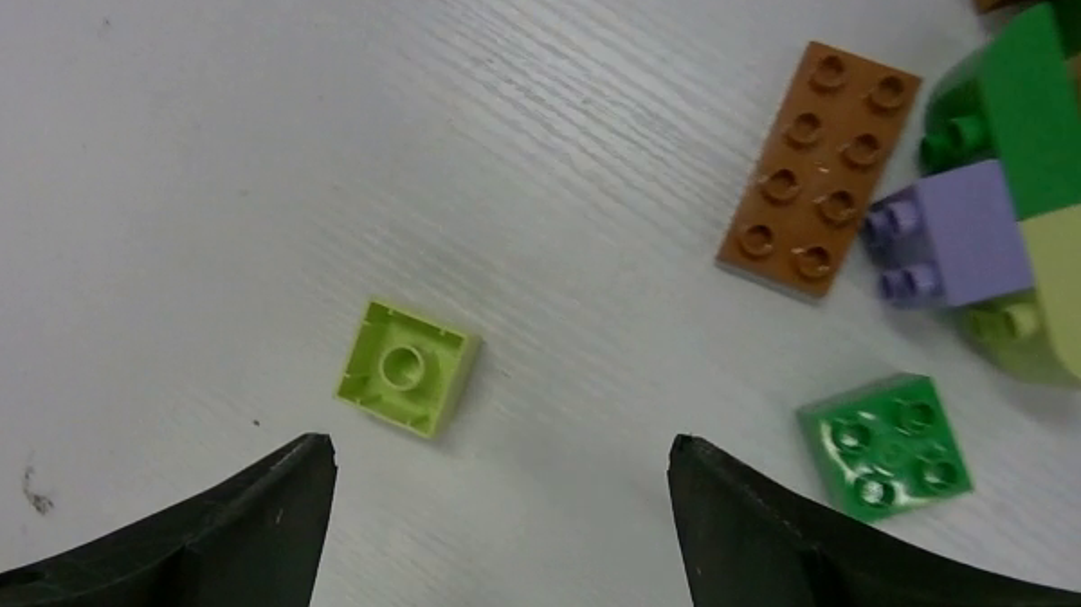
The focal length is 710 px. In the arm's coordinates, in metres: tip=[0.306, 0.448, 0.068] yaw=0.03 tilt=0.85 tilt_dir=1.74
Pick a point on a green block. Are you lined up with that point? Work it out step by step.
Green block: at (406, 373)
Spot straight below the gripper: (535, 418)
Error right in the picture ≈ -0.036 m
Error up in the picture ≈ 0.014 m
Picture right, in the arm's axes = (cos(yaw), sin(yaw)) = (cos(0.03), sin(0.03)) = (1.000, 0.030)
Picture up, in the arm's axes = (-sin(yaw), cos(yaw)) = (-0.030, 1.000)
Move = error right × picture right + error up × picture up = -0.036 × (1.000, 0.030) + 0.014 × (-0.030, 1.000) = (-0.036, 0.013) m
Target = tip + move = (0.306, 0.448) + (-0.036, 0.013) = (0.270, 0.461) m
Length of the move = √((-0.036)² + 0.013²) = 0.038 m
Lined up (within 0.02 m)? 0.038 ≥ 0.02, so no
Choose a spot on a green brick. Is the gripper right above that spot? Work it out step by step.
Green brick: at (1002, 103)
Spot straight below the gripper: (535, 418)
Error right in the picture ≈ 0.113 m
Error up in the picture ≈ 0.078 m
Picture right, in the arm's axes = (cos(yaw), sin(yaw)) = (cos(0.03), sin(0.03)) = (1.000, 0.030)
Picture up, in the arm's axes = (-sin(yaw), cos(yaw)) = (-0.030, 1.000)
Move = error right × picture right + error up × picture up = 0.113 × (1.000, 0.030) + 0.078 × (-0.030, 1.000) = (0.111, 0.081) m
Target = tip + move = (0.306, 0.448) + (0.111, 0.081) = (0.417, 0.529) m
Length of the move = √(0.111² + 0.081²) = 0.137 m
Lined up (within 0.02 m)? 0.137 ≥ 0.02, so no
